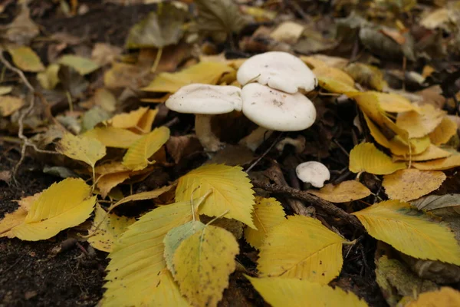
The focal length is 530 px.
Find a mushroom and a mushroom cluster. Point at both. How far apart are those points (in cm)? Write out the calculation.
Mushroom: pixel (277, 72), depth ≈ 34.9 cm
Mushroom cluster: pixel (253, 99), depth ≈ 32.6 cm
Difference across the image ≈ 2.6 cm
Depth difference = 34.9 − 32.6 = 2.3 cm
Distance = √(difference across the image² + depth difference²) = √(2.6² + 2.3²) = 3.5 cm
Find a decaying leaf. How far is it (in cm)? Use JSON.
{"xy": [188, 77], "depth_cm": 40.8}
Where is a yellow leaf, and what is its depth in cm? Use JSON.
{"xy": [144, 260], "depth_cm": 27.1}
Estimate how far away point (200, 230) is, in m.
0.271
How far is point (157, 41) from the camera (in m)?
0.505
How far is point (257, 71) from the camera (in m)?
0.349
